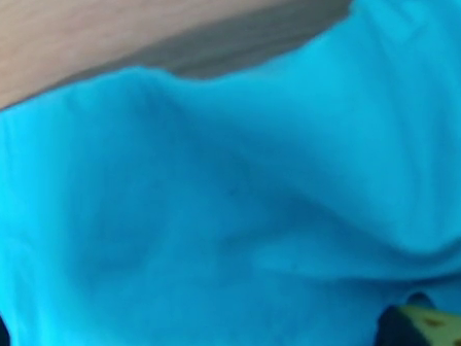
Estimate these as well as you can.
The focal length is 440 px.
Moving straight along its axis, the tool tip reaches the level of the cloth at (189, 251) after 0.03 m.
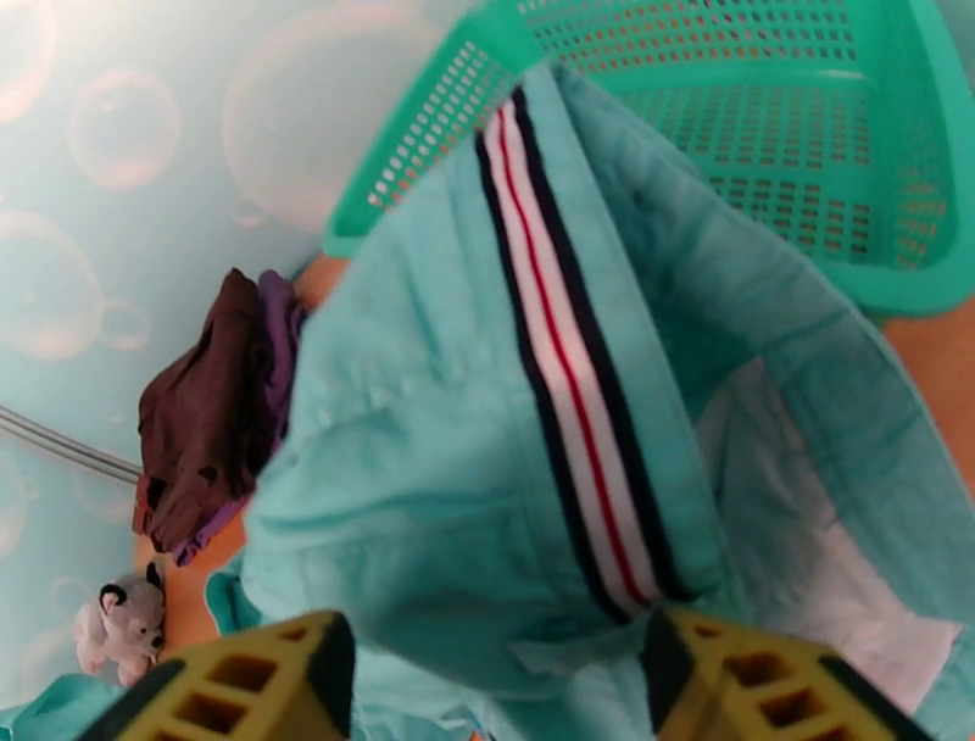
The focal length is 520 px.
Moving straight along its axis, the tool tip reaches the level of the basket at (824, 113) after 0.22 m.
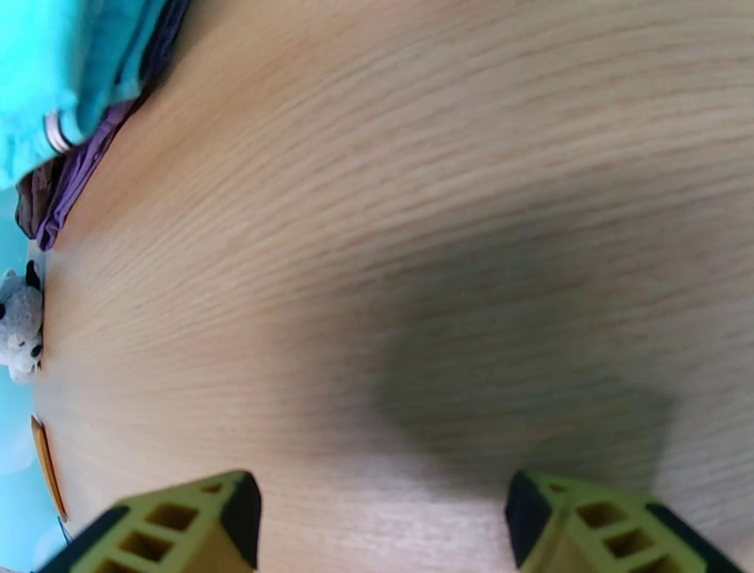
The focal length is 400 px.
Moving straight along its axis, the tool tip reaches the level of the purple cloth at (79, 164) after 0.20 m.
